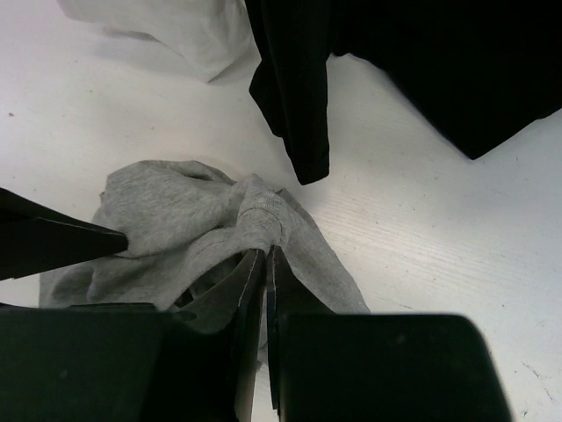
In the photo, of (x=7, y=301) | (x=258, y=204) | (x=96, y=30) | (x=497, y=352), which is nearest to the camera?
(x=497, y=352)

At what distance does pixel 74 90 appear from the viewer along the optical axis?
1.343 ft

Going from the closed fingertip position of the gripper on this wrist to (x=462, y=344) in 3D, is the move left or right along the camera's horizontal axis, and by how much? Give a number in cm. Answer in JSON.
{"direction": "right", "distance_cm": 2.3}

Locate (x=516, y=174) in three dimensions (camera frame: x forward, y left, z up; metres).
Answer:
(0.329, -0.228, 0.040)

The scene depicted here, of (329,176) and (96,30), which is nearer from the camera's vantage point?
(329,176)

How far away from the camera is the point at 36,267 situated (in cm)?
20.6

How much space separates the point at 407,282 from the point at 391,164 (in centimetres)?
11.7

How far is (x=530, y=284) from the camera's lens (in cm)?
31.2

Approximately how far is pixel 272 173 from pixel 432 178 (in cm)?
16.0

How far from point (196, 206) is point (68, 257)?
8.5cm

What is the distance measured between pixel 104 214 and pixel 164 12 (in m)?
0.19

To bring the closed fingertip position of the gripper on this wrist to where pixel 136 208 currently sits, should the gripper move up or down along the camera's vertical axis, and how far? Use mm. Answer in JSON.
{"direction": "up", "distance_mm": 22}

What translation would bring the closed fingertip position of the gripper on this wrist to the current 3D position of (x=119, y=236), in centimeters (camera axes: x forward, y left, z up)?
(7.8, 10.1, 0.3)

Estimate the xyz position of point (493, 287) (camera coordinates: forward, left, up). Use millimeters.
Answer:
(316, -197, -66)

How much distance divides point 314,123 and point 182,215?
0.11 m

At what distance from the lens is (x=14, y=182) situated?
0.40 m

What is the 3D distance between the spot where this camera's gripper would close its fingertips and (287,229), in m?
0.04

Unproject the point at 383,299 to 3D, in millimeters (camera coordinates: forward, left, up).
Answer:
(327, -97, -79)

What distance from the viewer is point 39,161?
40.0 centimetres

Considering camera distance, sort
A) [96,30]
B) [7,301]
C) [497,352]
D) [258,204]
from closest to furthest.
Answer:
[497,352] < [258,204] < [7,301] < [96,30]

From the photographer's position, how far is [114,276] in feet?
0.80

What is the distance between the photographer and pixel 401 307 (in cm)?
32.4

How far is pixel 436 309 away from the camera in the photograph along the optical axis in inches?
12.57

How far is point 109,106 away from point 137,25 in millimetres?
98

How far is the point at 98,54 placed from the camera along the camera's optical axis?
0.41m

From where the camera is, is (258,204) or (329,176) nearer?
(258,204)
